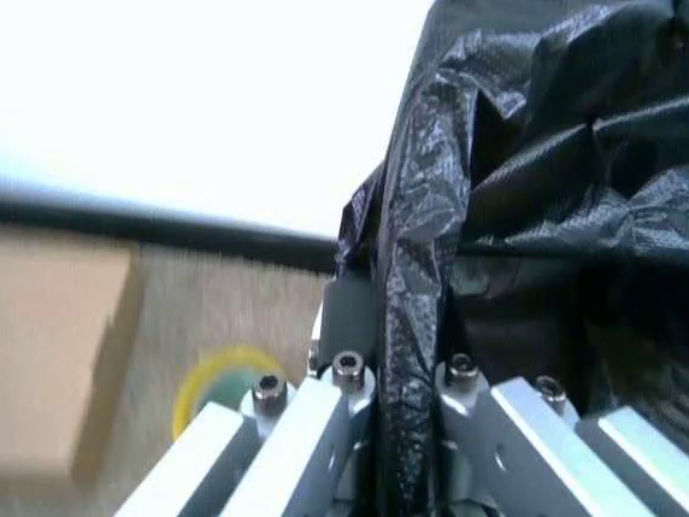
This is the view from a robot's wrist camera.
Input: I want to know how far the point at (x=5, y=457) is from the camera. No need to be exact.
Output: 0.32 meters
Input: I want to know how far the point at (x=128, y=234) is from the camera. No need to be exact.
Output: 0.51 meters
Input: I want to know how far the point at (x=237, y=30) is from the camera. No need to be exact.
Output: 0.38 meters
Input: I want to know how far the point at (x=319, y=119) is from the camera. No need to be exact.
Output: 0.43 meters
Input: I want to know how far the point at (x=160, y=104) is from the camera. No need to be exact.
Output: 0.42 meters
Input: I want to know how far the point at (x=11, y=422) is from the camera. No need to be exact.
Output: 0.34 meters
